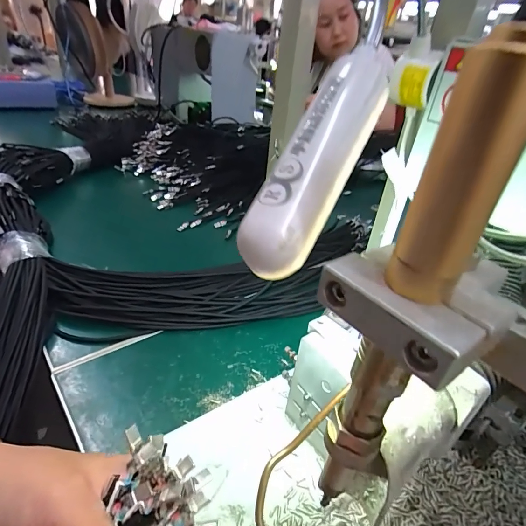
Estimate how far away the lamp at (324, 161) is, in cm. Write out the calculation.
Endpoints: (385, 48), (254, 274)
True size ≈ 8.7 cm
Size in pixels = √((385 − 254)² + (274 − 48)²) = 261 px
Focal length ≈ 360 px
Distance = focal length × true size ÷ size in pixels = 360 × 8.7 ÷ 261 = 12.0 cm
